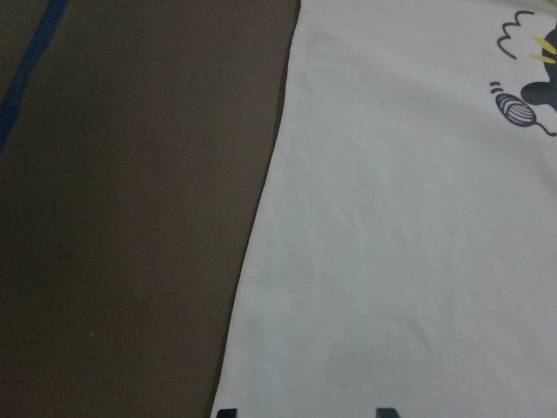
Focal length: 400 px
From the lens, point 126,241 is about 21 centimeters away.
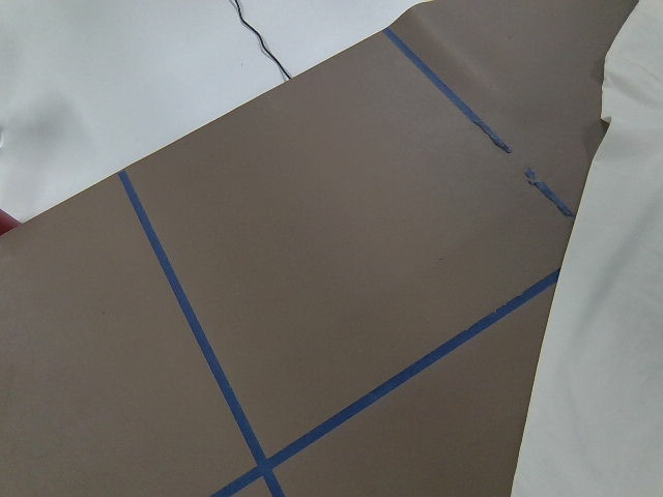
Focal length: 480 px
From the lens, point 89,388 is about 50 centimeters away.
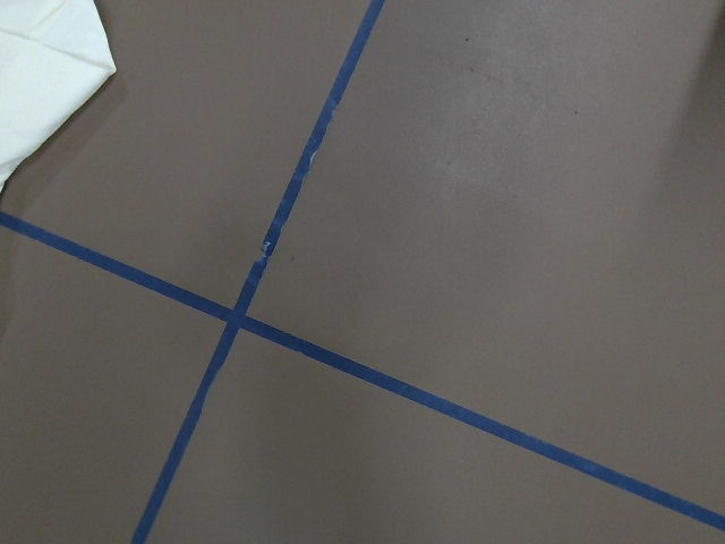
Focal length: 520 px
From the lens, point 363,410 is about 38 centimeters away.
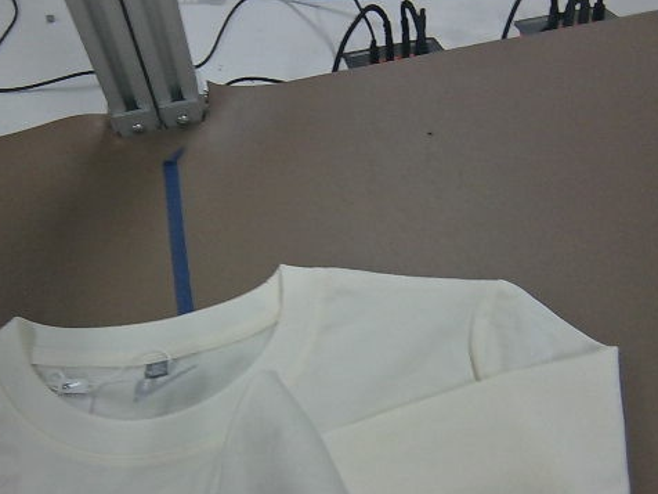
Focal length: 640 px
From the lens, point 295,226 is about 43 centimeters away.
